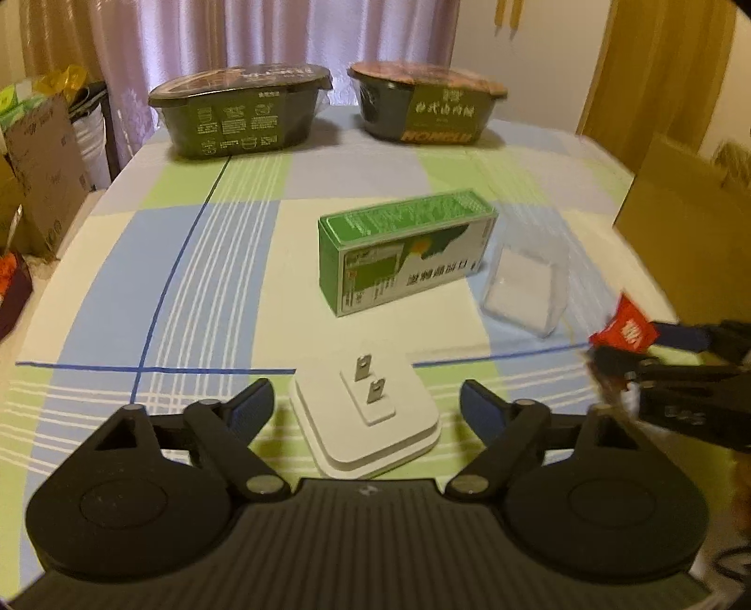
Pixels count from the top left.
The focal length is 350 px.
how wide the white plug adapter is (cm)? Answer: ~6.0 cm
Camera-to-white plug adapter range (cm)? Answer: ~14.5 cm
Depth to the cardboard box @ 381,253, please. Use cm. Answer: ~19.1 cm
